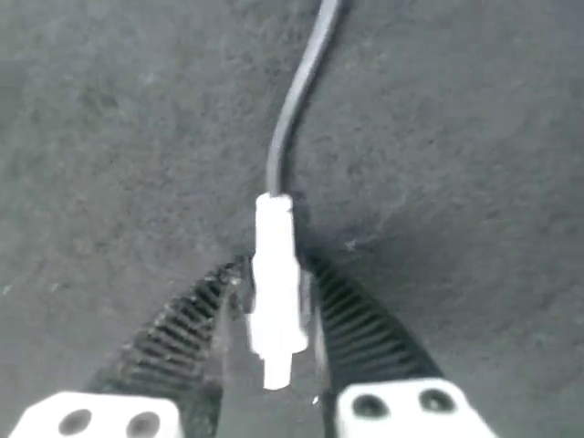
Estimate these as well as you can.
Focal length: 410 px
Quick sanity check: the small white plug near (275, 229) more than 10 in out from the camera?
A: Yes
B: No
B

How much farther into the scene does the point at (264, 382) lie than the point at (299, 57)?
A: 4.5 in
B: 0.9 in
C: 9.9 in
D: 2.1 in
D

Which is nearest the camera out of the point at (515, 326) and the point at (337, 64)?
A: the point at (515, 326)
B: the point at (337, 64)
B

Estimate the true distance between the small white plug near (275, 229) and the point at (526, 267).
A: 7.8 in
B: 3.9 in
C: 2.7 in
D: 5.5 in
C

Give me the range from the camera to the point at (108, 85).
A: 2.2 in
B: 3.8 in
B

